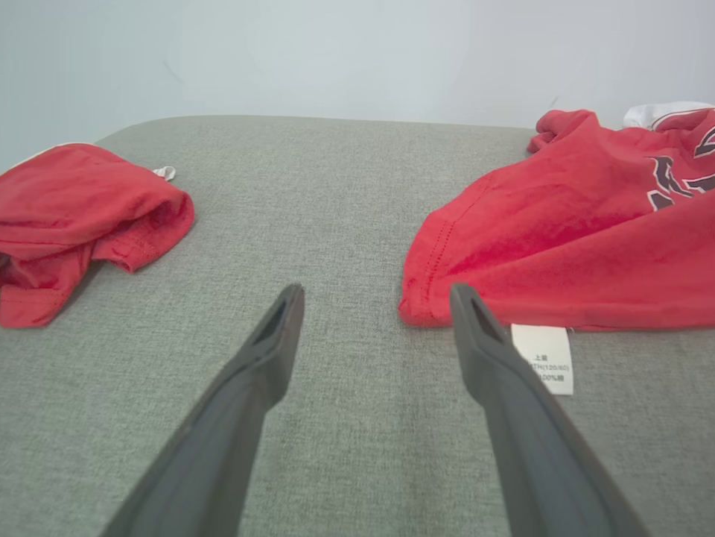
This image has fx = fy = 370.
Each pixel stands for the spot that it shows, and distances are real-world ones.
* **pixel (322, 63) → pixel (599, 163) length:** 45 centimeters
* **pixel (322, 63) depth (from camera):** 55 centimeters
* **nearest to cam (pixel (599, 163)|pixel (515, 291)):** pixel (515, 291)
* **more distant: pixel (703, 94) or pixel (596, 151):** pixel (703, 94)
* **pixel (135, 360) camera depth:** 18 centimeters
